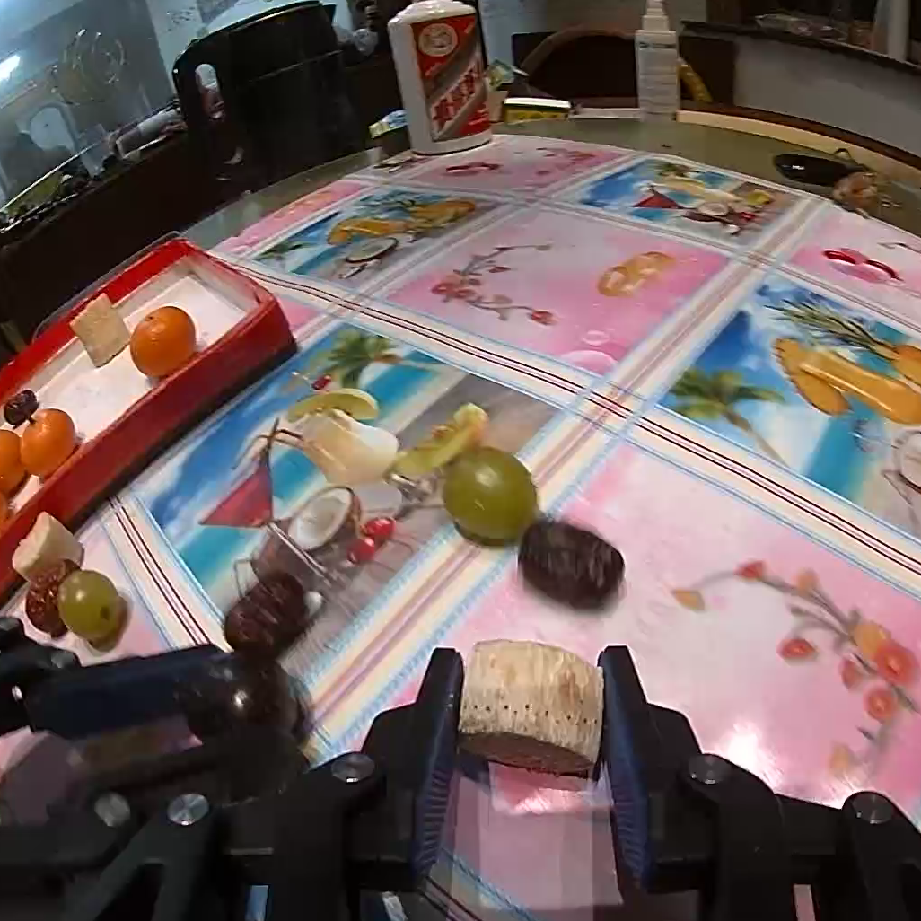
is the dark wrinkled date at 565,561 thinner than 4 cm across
yes
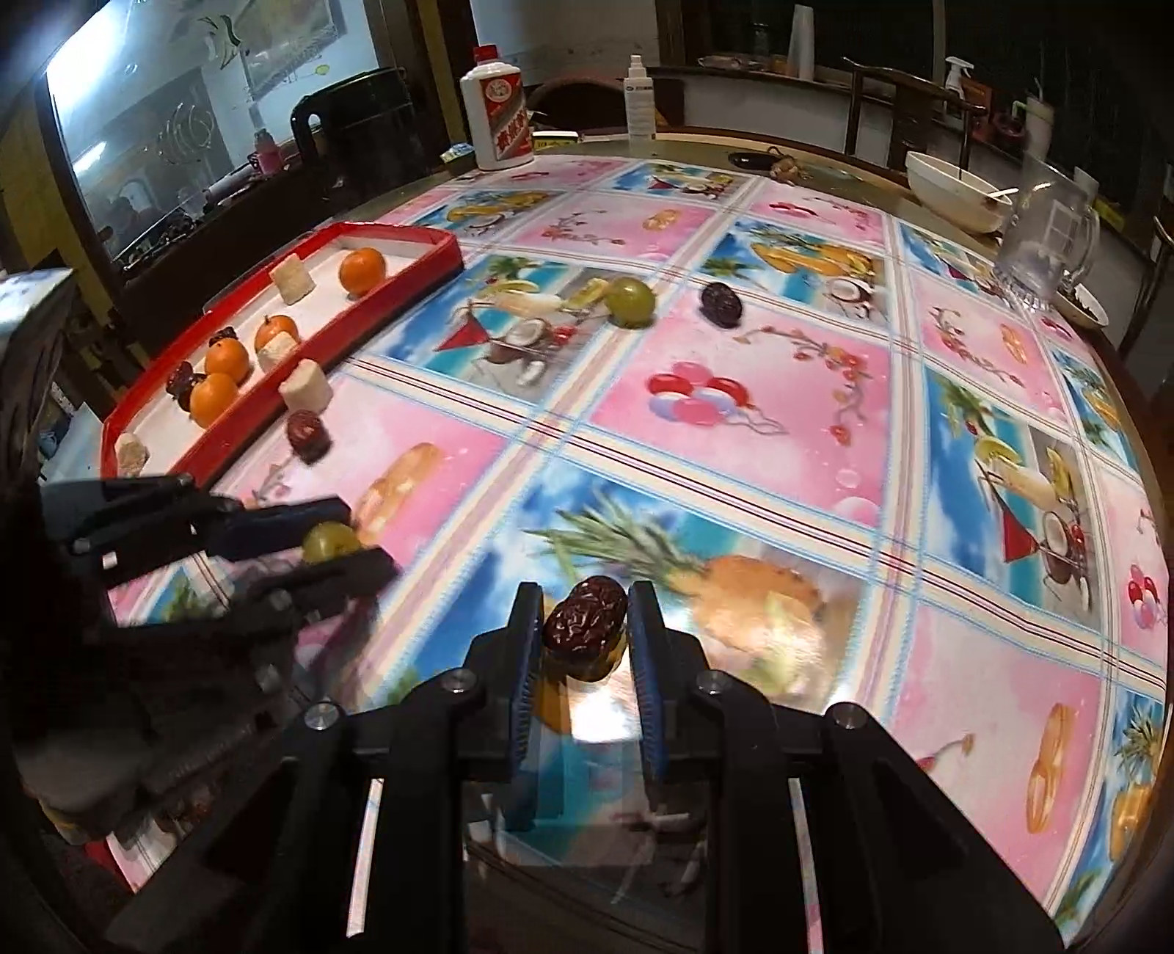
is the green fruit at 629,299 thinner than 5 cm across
yes
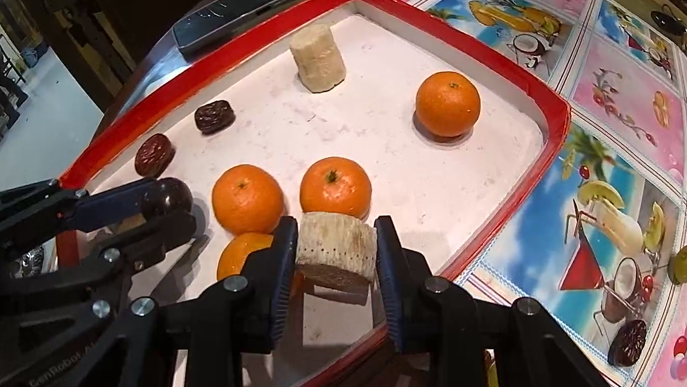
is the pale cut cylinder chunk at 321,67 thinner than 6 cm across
yes
